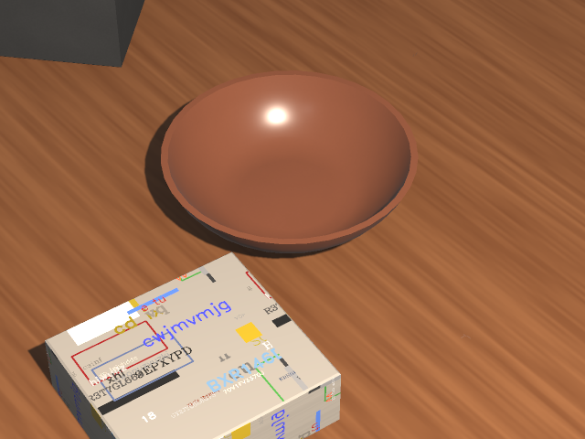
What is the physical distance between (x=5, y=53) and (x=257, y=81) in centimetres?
13.6

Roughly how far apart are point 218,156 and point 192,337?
125 millimetres

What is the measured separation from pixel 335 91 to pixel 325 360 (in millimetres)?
161

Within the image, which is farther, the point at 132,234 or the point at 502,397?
the point at 132,234

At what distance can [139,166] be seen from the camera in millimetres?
688

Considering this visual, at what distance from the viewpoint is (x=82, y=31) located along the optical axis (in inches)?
28.52

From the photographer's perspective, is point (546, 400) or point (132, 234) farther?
point (132, 234)

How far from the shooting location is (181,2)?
30.51 inches

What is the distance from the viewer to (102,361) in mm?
570

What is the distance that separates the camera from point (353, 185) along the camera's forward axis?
67.4cm

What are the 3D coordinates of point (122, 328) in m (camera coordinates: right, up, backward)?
(-0.065, -0.042, -0.582)

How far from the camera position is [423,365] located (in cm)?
60.6

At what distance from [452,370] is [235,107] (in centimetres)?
16.4

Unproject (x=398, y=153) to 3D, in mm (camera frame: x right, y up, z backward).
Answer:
(46, 29, -663)

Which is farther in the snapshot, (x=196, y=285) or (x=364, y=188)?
(x=364, y=188)

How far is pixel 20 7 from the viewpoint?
0.72 meters

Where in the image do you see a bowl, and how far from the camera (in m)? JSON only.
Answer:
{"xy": [289, 160], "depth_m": 0.685}

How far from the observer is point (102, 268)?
25.33 inches
